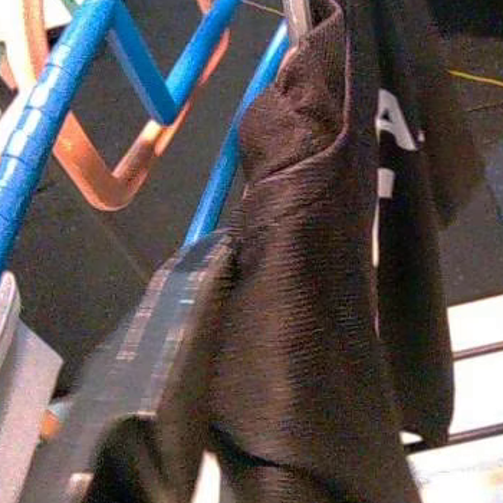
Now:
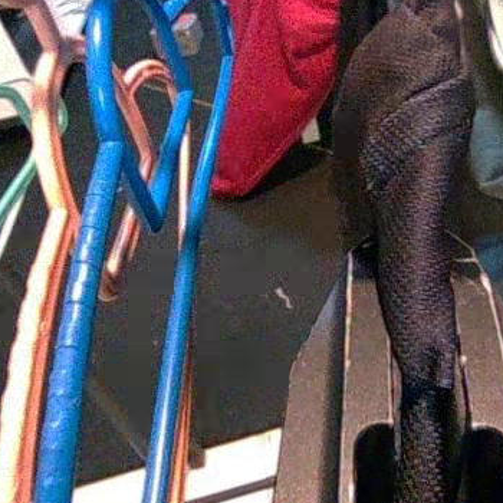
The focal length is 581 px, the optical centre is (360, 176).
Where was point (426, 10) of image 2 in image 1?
moved
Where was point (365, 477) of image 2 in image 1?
on the gripper
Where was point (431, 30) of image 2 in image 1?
moved
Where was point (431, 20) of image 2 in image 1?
moved
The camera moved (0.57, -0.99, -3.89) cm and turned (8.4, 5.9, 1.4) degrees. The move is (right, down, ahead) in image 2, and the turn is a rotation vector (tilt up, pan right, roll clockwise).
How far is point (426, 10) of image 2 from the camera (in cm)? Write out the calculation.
Same point in image 1: it moved, so can't triangulate
Depth: about 10.3 cm
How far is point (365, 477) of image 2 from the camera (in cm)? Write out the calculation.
Same point in image 1: it moves with the camera, so can't triangulate
Depth: about 6.8 cm
